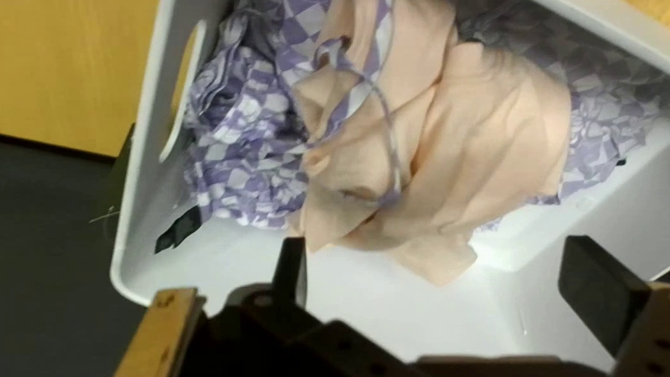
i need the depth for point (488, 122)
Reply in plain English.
Roughly 22.3 cm.
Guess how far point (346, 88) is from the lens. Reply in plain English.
About 23.1 cm from the camera.
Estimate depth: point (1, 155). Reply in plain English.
Looks like 48.3 cm.
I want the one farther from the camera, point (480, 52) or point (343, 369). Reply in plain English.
That's point (480, 52).
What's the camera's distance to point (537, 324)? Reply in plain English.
I'd say 43.9 cm.
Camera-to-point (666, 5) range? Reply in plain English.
I'd estimate 31.4 cm.
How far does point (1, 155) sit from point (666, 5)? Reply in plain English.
Close to 58.7 cm.
